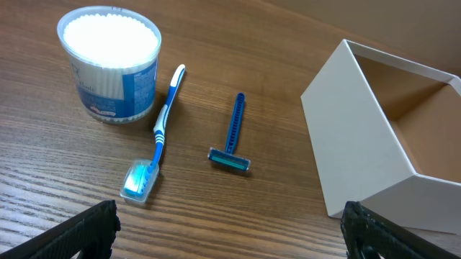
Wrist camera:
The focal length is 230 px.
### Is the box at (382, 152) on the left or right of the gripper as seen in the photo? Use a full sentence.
The box at (382, 152) lies to the gripper's right.

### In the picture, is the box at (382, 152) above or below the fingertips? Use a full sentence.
The box at (382, 152) appears above the fingertips in the picture.

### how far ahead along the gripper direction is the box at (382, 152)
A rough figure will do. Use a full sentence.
Ignoring sideways offset, the box at (382, 152) is ahead of the fingertips along the tool axis by 4 inches.

